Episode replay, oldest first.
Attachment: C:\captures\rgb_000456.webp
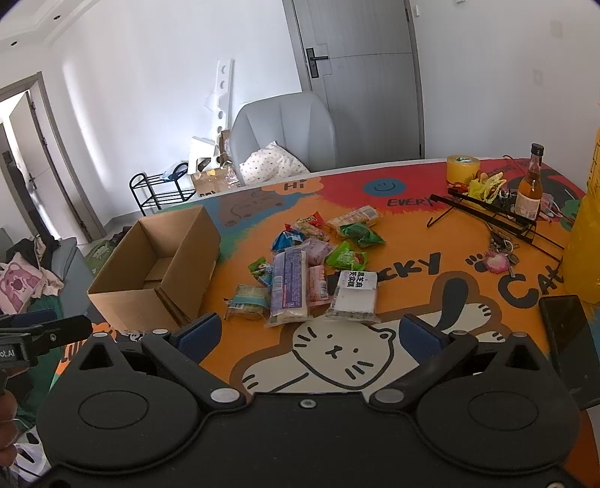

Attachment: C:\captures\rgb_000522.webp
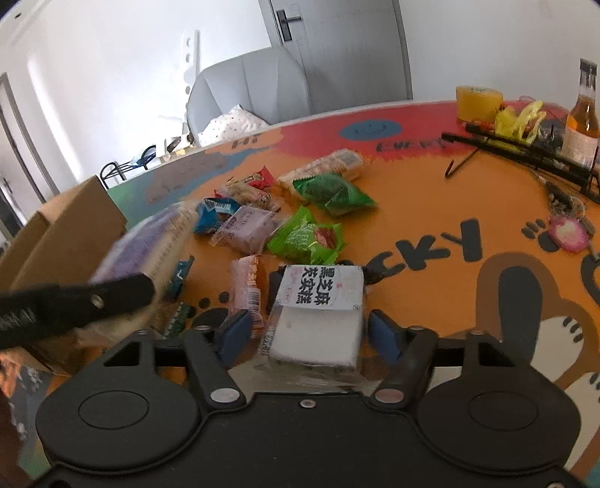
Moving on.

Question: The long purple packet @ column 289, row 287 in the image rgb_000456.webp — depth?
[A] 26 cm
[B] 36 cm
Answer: B

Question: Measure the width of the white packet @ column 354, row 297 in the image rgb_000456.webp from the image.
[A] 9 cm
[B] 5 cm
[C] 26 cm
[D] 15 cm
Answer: B

